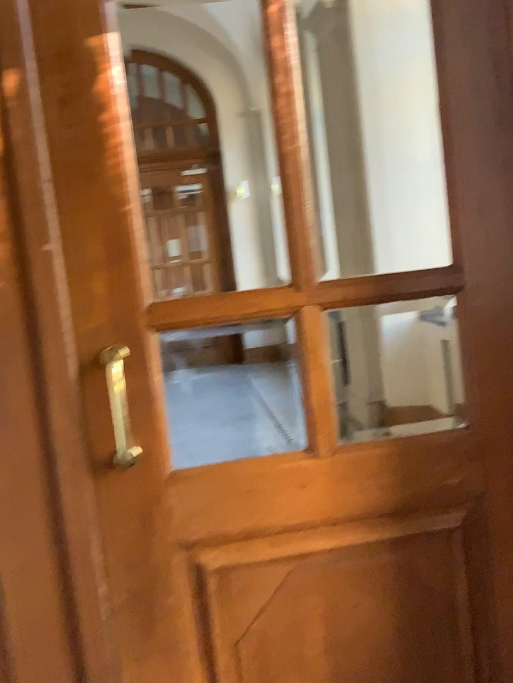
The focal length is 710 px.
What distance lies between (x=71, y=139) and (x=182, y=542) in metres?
0.90

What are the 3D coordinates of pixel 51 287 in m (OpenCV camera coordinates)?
(-0.42, -0.11, 1.46)

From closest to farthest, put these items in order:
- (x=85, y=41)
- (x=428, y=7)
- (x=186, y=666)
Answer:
(x=85, y=41), (x=428, y=7), (x=186, y=666)

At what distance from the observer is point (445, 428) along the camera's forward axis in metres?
1.65

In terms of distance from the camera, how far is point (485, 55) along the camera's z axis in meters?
1.54

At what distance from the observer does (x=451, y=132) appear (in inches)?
61.6

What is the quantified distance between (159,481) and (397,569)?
59cm

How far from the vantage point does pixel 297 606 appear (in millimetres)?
1658

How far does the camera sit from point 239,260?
7.49ft

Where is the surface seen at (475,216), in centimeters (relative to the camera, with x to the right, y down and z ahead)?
(49, -28, 159)

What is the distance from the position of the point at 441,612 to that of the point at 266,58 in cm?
132

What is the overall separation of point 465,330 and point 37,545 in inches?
41.0

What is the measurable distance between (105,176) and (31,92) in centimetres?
22

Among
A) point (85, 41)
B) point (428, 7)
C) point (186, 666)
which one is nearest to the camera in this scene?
point (85, 41)

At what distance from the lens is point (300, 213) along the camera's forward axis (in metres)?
1.55

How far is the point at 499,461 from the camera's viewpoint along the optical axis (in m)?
1.67

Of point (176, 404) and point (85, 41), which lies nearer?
point (85, 41)

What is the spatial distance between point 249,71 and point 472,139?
3.40 feet

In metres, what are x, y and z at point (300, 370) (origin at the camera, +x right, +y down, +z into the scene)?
(0.10, 0.07, 1.59)

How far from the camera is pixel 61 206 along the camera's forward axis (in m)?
1.46

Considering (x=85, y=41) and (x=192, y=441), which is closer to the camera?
(x=85, y=41)

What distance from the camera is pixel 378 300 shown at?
161 centimetres
